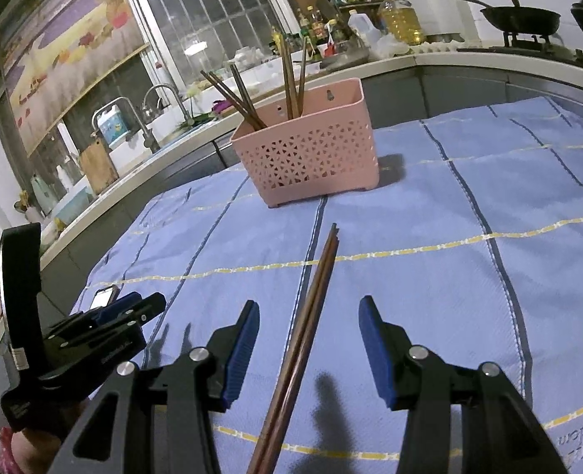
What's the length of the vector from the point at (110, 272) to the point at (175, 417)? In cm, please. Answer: 47.6 cm.
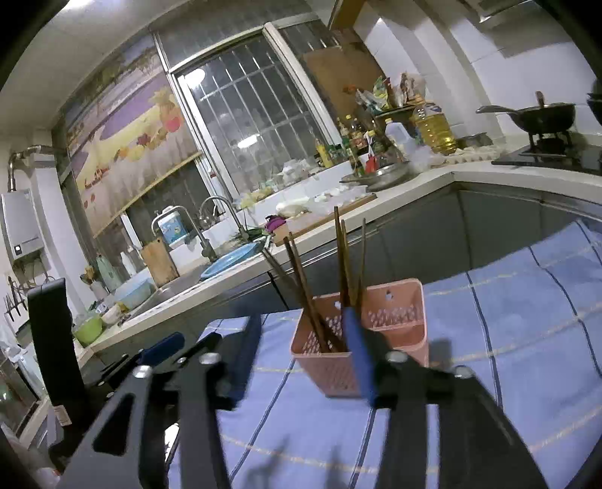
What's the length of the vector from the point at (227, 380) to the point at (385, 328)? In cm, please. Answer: 22.5 cm.
